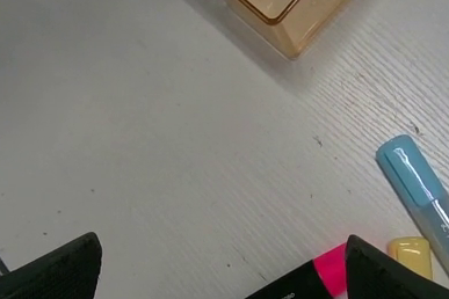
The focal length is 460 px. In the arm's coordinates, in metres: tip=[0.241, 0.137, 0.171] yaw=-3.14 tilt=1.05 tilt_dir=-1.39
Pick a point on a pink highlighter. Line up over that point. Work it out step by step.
Pink highlighter: at (313, 283)
Going straight down, the gripper lands at: (302, 250)
Gap right in the picture ≈ 0.010 m
Gap up in the picture ≈ -0.020 m
Picture right, in the arm's axes = (cos(yaw), sin(yaw)) = (cos(-3.14), sin(-3.14)) = (-1.000, -0.002)
Picture up, in the arm's axes = (-sin(yaw), cos(yaw)) = (0.002, -1.000)
Move = gap right × picture right + gap up × picture up = 0.010 × (-1.000, -0.002) + (-0.020) × (0.002, -1.000) = (-0.010, 0.020) m
New position = tip + move = (0.241, 0.137) + (-0.010, 0.020) = (0.231, 0.157) m
Length of the move = √((-0.010)² + 0.020²) = 0.022 m
Already lined up (within 0.02 m)? 0.022 ≥ 0.02, so no
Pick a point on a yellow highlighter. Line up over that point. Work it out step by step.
Yellow highlighter: at (411, 252)
Going straight down, the gripper lands at: (302, 250)
Gap right in the picture ≈ 0.067 m
Gap up in the picture ≈ -0.001 m
Picture right, in the arm's axes = (cos(yaw), sin(yaw)) = (cos(-3.14), sin(-3.14)) = (-1.000, -0.002)
Picture up, in the arm's axes = (-sin(yaw), cos(yaw)) = (0.002, -1.000)
Move = gap right × picture right + gap up × picture up = 0.067 × (-1.000, -0.002) + (-0.001) × (0.002, -1.000) = (-0.067, 0.001) m
New position = tip + move = (0.241, 0.137) + (-0.067, 0.001) = (0.174, 0.138) m
Length of the move = √((-0.067)² + 0.001²) = 0.067 m
Already lined up (within 0.02 m)? 0.067 ≥ 0.02, so no
